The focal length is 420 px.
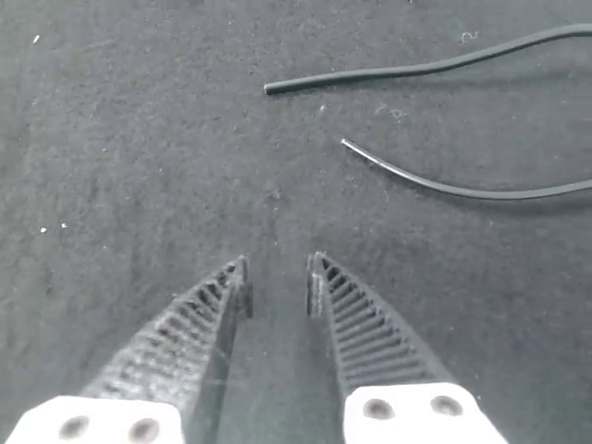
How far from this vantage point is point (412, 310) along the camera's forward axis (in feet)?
0.48

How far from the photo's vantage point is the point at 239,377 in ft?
0.48

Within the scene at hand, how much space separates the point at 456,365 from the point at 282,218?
7.8 cm

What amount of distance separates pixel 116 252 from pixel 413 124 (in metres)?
0.12

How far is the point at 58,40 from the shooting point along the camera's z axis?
18.8cm

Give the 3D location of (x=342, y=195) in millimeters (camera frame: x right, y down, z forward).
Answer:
(19, -8, 158)

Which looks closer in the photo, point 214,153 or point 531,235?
point 531,235

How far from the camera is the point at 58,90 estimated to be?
18.2 cm

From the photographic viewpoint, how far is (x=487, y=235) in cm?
14.9

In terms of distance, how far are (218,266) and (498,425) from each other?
0.11m

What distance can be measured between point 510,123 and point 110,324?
0.544 feet

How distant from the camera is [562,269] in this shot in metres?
0.14

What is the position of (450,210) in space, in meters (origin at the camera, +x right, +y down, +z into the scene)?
(0.058, -0.002, 0.152)

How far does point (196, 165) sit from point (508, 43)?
13.0 cm

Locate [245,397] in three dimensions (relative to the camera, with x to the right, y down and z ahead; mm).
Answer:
(-16, 62, 145)

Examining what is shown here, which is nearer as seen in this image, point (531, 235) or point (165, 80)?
point (531, 235)

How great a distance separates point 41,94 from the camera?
0.18 metres

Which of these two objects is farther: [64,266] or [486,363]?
[64,266]

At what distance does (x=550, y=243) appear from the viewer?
14.6 cm

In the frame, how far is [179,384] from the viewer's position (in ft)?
0.27

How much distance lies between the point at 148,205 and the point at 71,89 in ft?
0.21
